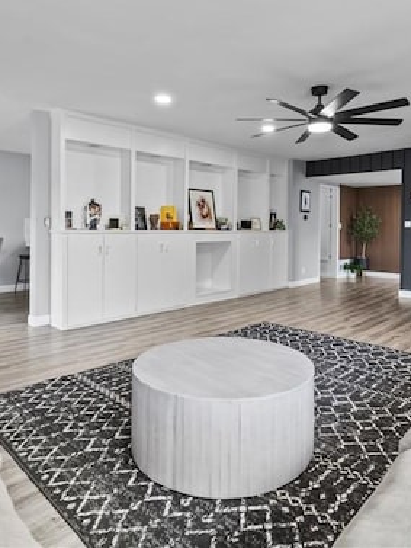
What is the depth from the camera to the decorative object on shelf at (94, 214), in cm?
512.5
